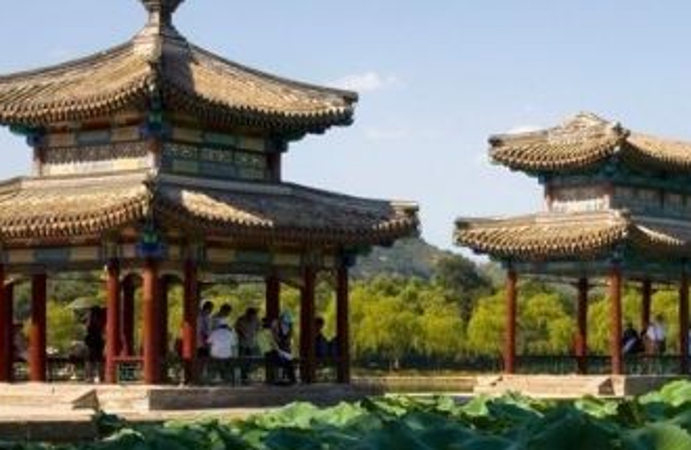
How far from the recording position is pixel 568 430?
21.0 feet

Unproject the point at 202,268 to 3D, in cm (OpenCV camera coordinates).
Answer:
(-241, 75, 2506)

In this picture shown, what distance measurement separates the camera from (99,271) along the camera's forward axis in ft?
84.0

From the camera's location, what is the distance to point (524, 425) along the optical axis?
26.0 ft

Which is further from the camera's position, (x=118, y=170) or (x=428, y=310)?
(x=428, y=310)

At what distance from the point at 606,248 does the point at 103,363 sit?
38.6ft

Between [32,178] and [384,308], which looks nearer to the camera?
[32,178]

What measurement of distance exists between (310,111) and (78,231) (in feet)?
15.5

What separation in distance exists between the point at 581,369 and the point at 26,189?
40.4ft

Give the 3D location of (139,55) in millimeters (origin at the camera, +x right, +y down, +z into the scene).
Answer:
(-3606, -2967, 26591)

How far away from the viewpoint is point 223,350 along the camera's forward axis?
24.3m

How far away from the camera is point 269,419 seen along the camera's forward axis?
11.2 m

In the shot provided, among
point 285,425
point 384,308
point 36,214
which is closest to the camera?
point 285,425

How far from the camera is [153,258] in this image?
24.0 m

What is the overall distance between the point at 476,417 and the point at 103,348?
57.1 feet

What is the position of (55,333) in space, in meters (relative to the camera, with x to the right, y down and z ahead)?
(-13.06, 4.97, 67.54)

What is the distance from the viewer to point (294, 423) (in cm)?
991

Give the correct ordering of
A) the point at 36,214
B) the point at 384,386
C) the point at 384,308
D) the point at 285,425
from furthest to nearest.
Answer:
1. the point at 384,308
2. the point at 384,386
3. the point at 36,214
4. the point at 285,425

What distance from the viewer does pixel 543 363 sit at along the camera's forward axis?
32404 mm

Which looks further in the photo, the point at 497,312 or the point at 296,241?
the point at 497,312

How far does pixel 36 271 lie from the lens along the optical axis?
25.5 m

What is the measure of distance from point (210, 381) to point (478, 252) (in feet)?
35.9

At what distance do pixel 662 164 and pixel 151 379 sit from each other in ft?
48.0
